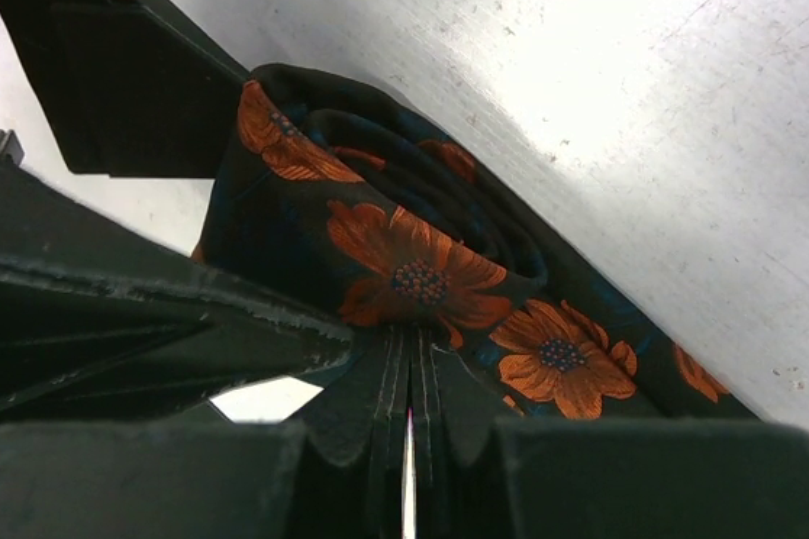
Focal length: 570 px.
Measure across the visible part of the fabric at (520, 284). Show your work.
Actual size ≈ 13.4 cm
Opposite edges: (228, 146), (709, 374)
Apparent size = √((709 − 228)² + (374 − 146)²) = 532 px
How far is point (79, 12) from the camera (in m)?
0.131
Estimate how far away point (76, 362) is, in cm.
10.6
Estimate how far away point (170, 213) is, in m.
0.234
